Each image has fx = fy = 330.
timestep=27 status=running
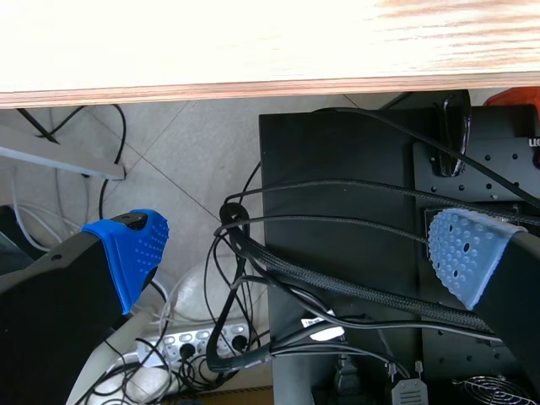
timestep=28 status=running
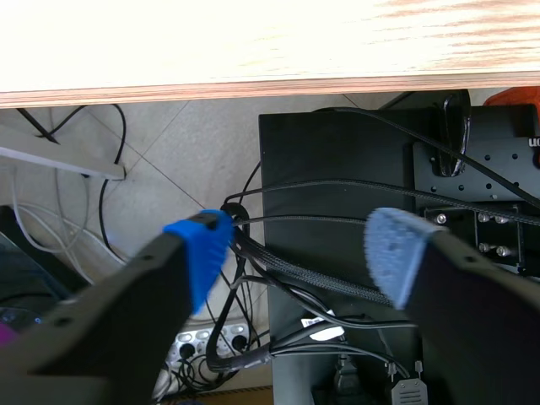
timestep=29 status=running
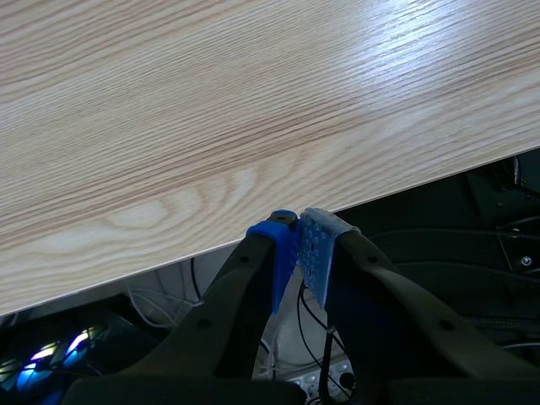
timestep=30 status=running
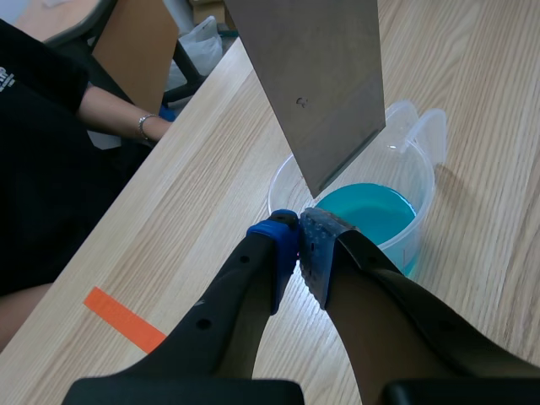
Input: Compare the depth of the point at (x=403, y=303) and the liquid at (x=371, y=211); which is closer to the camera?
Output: The point at (x=403, y=303)
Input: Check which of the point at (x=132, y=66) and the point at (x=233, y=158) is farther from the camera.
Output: The point at (x=132, y=66)
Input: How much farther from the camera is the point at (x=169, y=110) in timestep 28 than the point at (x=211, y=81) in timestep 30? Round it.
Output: 15 inches
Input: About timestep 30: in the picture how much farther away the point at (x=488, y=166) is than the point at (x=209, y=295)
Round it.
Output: 7 inches
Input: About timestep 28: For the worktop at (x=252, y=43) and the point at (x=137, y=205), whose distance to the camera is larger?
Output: The point at (x=137, y=205)
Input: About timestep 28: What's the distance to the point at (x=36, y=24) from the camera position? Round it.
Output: 4 inches
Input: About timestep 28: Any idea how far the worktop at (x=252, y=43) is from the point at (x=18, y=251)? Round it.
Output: 33 inches
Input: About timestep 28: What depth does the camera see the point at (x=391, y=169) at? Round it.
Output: 14 inches
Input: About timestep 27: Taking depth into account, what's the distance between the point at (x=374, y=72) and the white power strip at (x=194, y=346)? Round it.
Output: 35 inches
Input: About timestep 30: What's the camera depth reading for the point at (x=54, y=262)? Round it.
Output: 20 inches
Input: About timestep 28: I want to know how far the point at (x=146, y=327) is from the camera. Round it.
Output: 3 inches
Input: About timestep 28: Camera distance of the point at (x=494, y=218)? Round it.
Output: 13 inches
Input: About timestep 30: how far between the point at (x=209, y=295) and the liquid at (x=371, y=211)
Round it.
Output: 8 inches
